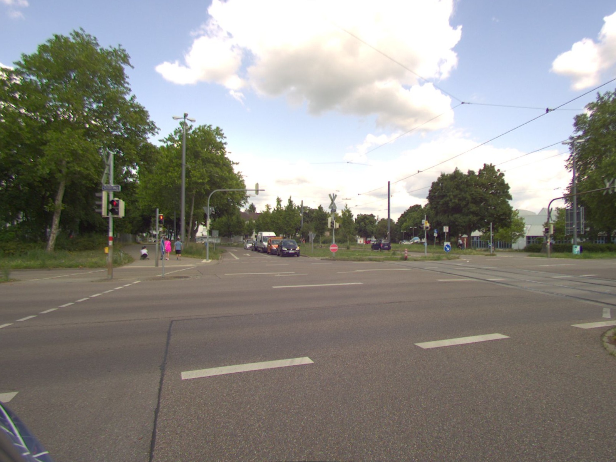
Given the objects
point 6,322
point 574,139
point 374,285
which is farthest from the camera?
point 574,139

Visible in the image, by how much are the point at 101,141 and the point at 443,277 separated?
2224cm

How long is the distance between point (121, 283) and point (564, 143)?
42.9 metres

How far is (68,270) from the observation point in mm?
20013

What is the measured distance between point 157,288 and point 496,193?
195 feet

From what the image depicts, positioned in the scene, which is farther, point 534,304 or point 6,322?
point 534,304

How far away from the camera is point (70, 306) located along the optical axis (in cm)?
843

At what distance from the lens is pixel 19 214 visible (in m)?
30.2

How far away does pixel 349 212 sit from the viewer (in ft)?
183

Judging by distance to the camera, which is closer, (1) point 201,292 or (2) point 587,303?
(2) point 587,303

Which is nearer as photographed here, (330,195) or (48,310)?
(48,310)

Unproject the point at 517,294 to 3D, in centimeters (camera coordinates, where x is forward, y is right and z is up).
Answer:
(965, 529, -157)

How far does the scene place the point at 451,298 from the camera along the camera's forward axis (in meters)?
8.95

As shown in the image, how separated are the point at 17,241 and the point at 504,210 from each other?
55415 millimetres

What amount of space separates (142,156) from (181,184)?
898 cm

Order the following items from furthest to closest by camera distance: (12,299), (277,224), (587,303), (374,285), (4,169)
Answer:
(277,224)
(4,169)
(374,285)
(12,299)
(587,303)

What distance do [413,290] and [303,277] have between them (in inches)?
210

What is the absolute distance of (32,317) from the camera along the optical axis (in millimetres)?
7284

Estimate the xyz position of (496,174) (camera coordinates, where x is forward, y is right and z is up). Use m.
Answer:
(57.60, 28.45, 8.31)

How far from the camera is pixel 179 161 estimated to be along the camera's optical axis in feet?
130

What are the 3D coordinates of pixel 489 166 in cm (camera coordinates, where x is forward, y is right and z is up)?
(5884, 2812, 963)

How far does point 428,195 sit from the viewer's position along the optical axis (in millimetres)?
61349

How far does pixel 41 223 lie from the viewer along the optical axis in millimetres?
30513
